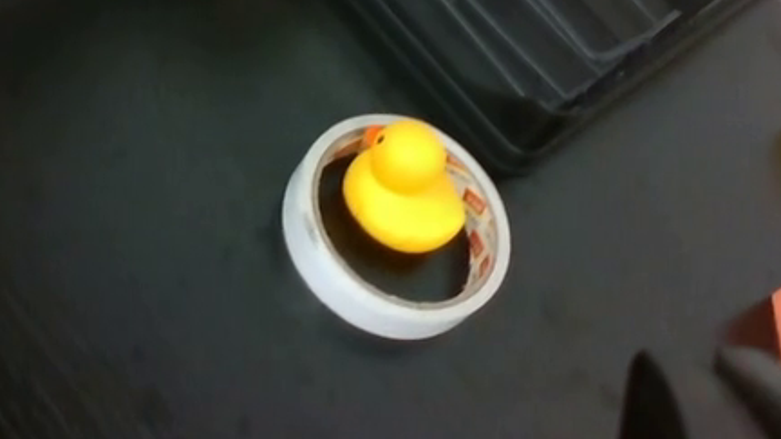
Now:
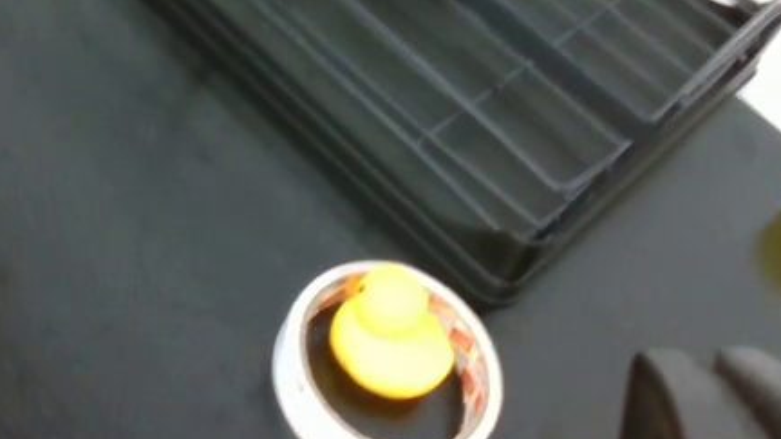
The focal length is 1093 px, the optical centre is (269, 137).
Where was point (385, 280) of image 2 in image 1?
[403, 136]
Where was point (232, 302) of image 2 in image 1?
[246, 142]
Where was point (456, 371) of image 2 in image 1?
[465, 232]
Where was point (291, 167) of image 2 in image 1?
[318, 13]
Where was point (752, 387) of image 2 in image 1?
on the gripper
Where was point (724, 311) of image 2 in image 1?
[737, 203]
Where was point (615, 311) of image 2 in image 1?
[629, 192]
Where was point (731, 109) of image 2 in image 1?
[767, 5]
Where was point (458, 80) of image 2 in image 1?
out of view
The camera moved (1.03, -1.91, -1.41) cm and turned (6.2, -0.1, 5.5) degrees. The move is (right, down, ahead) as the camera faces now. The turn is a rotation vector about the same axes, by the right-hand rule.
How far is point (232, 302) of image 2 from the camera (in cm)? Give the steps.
Same point in image 1: (246, 142)
Lens distortion: small
Corrected for the turn = (246, 142) rotated by (-6.2, 0.1, -5.5) degrees = (254, 263)
Parallax in y = 263 - 302 = -39 px
Pixels from centre = 263 - 137 = 126 px
Depth = (focal length * move down - pixels from centre * move ahead) / parallax = (1093 * (-1.91) - 126 * (-1.41)) / (-39) = (-2087.63 - (-177.66)) / (-39) = -1909.97 / (-39) = 49.0 cm
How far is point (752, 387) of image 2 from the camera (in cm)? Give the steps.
Same point in image 1: it moves with the camera, so can't triangulate
Depth by eye: about 10.4 cm
